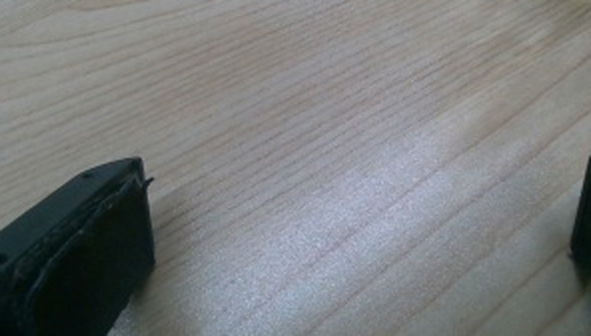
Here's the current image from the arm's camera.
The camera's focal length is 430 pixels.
**Question:** Find the depth of the point at (266,261).
**Answer:** Somewhere near 3.9 inches.

**Question:** Which is nearest the camera out of the point at (234,189) and the point at (16,47)?
**Answer:** That would be the point at (234,189).

**Question:** Depth to the point at (210,291), please.
**Answer:** 3.9 inches, roughly.

**Question:** Find the depth of the point at (186,309).
**Answer:** Close to 3.8 inches.

